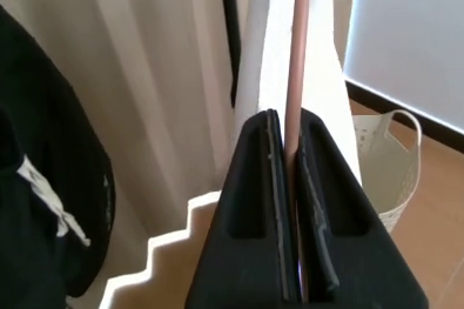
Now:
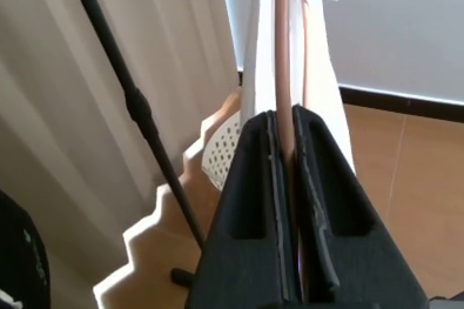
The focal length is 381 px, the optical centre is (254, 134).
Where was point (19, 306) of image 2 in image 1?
[87, 243]
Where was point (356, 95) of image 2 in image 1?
[460, 141]
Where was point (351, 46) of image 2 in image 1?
out of view
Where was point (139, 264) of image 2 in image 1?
[193, 233]
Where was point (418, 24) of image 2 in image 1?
out of view
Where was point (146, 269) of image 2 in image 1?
[198, 240]
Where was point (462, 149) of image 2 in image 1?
out of view
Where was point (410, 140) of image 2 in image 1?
out of view
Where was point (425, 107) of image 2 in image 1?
out of view
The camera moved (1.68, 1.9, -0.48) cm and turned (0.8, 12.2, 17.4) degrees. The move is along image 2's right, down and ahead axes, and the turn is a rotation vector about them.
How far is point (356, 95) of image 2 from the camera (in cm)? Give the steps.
Same point in image 1: (460, 141)
Lens distortion: small
Corrected for the turn = (460, 141) rotated by (-0.8, -12.2, -17.4) degrees = (360, 100)
Shift in y = 100 - 95 = 5 px, too small to triangulate
Depth ≈ 152.8 cm
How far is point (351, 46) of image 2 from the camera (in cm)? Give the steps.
Same point in image 1: out of view, so can't triangulate
Depth ≈ 135.8 cm
